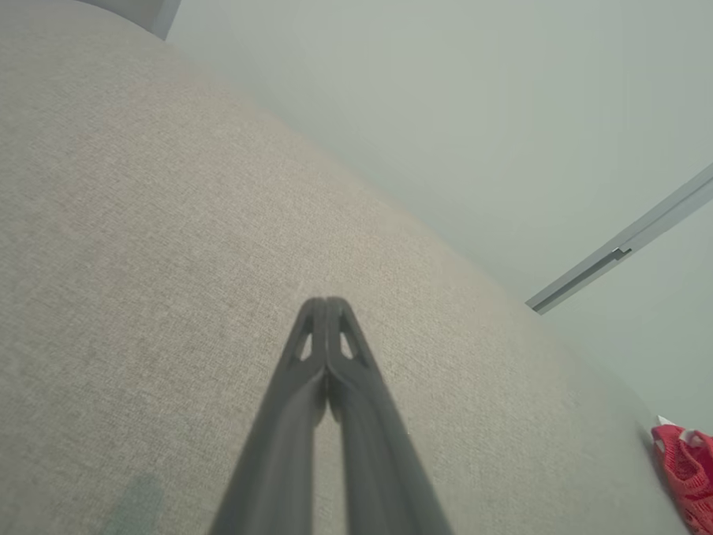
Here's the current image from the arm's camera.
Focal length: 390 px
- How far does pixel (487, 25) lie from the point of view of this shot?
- I'd say 609 mm.
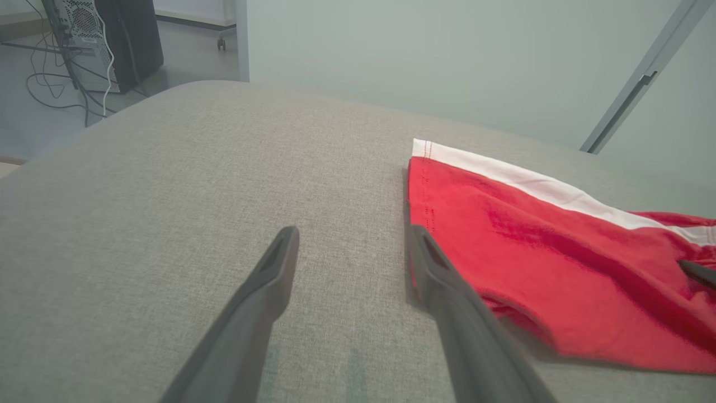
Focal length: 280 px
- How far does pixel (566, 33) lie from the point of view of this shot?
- I'd say 586 mm.
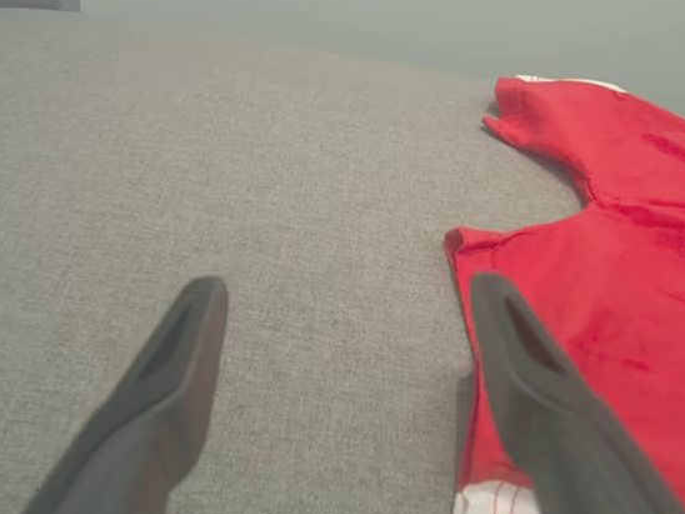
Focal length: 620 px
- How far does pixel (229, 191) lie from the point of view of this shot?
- I'd say 291 mm.
